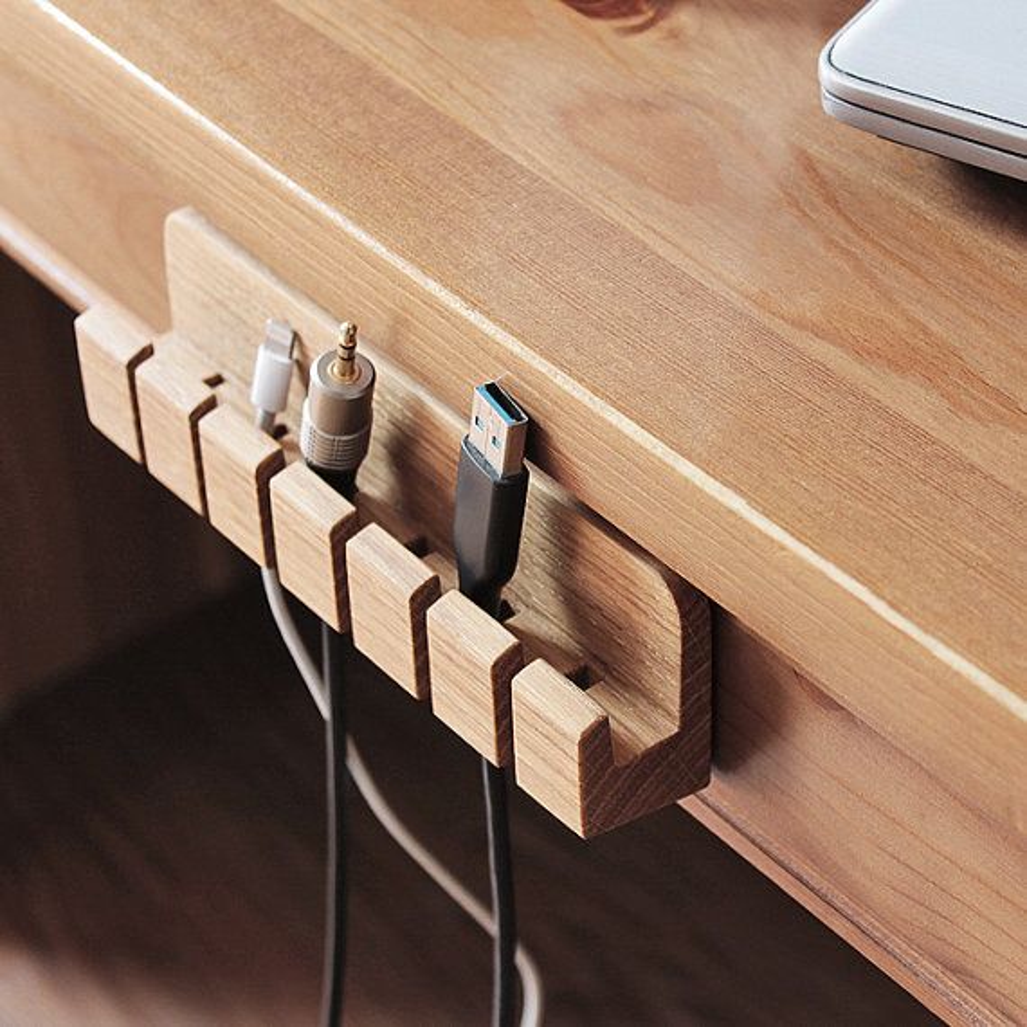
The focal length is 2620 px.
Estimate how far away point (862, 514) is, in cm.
45.0
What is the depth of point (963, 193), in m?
0.516
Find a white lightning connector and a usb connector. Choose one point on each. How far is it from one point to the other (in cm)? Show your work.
White lightning connector: at (272, 372), depth ~ 53.6 cm
Usb connector: at (490, 496), depth ~ 49.0 cm
Difference in the image plane ~ 5.2 cm
Depth difference = 53.6 - 49.0 = 4.6 cm
Distance = sqrt(difference in the image plane**2 + depth difference**2) = sqrt(5.2**2 + 4.6**2) = 6.9 cm
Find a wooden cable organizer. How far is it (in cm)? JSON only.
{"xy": [390, 552], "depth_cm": 51.0}
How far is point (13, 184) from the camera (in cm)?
62.9
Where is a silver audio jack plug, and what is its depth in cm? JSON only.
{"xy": [339, 411], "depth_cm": 50.9}
